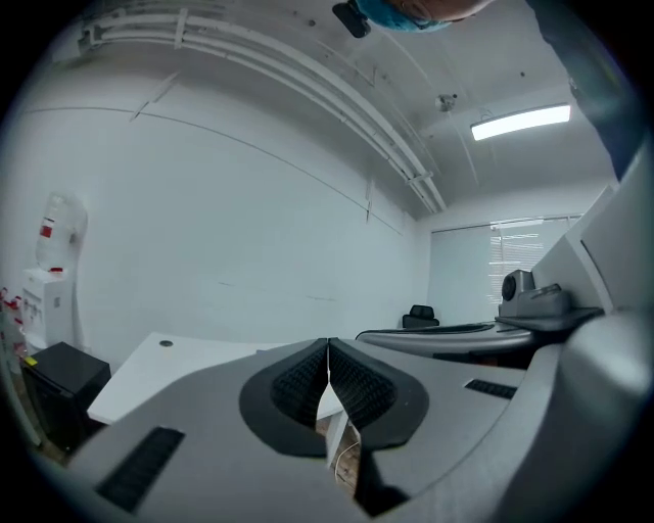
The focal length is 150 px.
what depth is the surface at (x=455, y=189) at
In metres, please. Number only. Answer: 2.13
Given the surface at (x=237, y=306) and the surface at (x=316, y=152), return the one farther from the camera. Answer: surface at (x=316, y=152)
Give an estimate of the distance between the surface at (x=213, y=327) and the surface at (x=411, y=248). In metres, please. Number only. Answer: 2.82
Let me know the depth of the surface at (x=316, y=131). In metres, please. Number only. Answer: 1.41
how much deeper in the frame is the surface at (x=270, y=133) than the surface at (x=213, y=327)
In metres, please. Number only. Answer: 0.26
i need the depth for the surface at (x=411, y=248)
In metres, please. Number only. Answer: 2.46
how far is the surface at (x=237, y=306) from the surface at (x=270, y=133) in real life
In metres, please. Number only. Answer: 1.48
